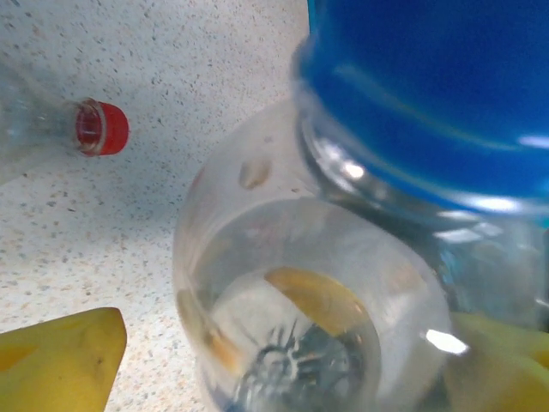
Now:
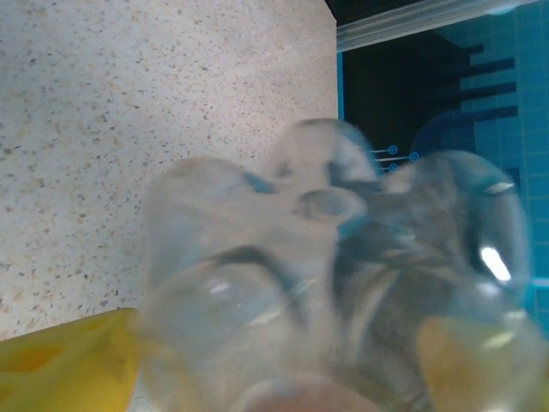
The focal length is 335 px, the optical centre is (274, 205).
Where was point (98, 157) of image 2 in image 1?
[15, 46]
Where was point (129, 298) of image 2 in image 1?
[80, 201]
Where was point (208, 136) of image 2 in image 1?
[153, 37]
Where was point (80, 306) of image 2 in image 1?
[23, 205]
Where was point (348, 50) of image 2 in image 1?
out of view
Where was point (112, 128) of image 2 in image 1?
[28, 14]
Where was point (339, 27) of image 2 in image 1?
out of view
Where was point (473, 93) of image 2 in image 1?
out of view
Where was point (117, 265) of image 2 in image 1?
[62, 166]
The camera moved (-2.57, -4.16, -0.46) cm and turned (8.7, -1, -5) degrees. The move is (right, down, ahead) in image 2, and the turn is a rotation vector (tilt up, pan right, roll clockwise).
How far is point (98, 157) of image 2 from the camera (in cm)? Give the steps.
In image 1: (15, 46)
Lens distortion: small
Without the rotation = (15, 46) rotated by (-8.7, 1, 5) degrees = (51, 86)
Shift in y = 86 - 157 = -71 px
Pixels from centre = 86 - 205 = -119 px
Depth = (focal length · move down - pixels from centre · move ahead) / shift = (335 · (-4.16) - (-119) · (-0.46)) / (-71) = (-1393.6 - 54.74) / (-71) = -1448.34 / (-71) = 20.4 cm
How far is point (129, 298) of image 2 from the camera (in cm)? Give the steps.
In image 1: (80, 201)
Lens distortion: small
Without the rotation = (80, 201) rotated by (-8.7, 1, 5) degrees = (85, 235)
Shift in y = 235 - 298 = -63 px
Pixels from centre = 235 - 205 = 30 px
Depth = (focal length · move down - pixels from centre · move ahead) / shift = (335 · (-4.16) - 30 · (-0.46)) / (-63) = (-1393.6 - (-13.8)) / (-63) = -1379.8 / (-63) = 21.9 cm
